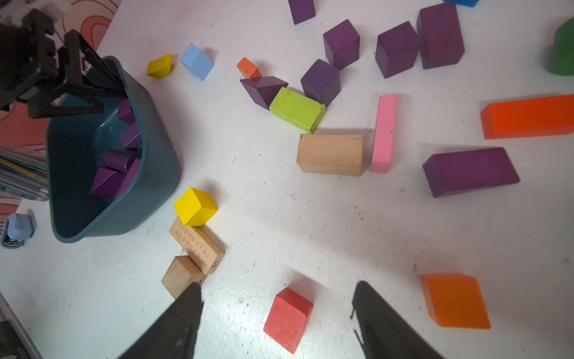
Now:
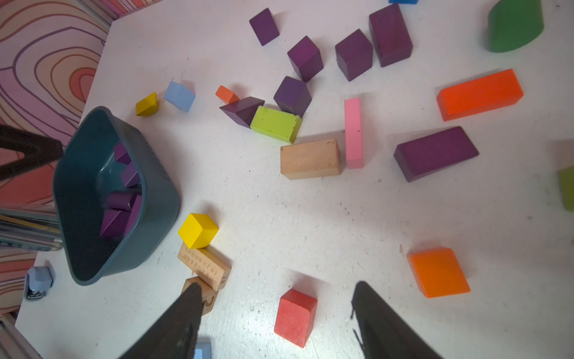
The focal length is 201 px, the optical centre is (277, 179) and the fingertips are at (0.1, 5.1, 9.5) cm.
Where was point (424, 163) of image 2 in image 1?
[457, 180]
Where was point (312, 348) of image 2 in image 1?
[300, 354]
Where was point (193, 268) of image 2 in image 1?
[184, 246]
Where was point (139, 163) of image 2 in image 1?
[143, 125]
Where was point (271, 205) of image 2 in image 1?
[278, 195]
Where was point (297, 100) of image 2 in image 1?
[326, 87]
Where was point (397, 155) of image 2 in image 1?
[428, 166]
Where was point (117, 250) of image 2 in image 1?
[105, 212]
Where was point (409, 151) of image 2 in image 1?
[443, 164]
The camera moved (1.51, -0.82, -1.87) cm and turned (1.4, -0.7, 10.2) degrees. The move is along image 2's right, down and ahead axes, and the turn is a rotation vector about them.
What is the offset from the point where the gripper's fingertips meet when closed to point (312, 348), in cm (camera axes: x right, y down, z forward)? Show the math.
In image 1: (300, 354)
Lens distortion: small, but non-square pixels can throw off triangulation
Estimated depth ~ 19.7 cm
Right of the camera ~ 3.5 cm
Down from the camera ~ 15.5 cm
Offset = (right, down, depth) - fingertips = (3.5, 15.5, 19.7) - (0.1, 5.1, 9.5) = (3.4, 10.4, 10.2) cm
Between the fingers? no
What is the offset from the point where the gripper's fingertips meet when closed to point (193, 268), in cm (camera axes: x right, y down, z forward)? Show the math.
In image 1: (184, 246)
Lens distortion: small
Without the rotation = (184, 246) rotated by (-1.4, 0.7, -10.2) degrees = (200, 266)
Shift in x = 200 - 193 = 7 px, too small to triangulate
Estimated depth ~ 25.5 cm
Right of the camera ~ -10.6 cm
Down from the camera ~ 10.6 cm
Offset = (right, down, depth) - fingertips = (-10.6, 10.6, 25.5) - (0.1, 5.1, 9.5) = (-10.7, 5.5, 16.0) cm
Between the fingers? no
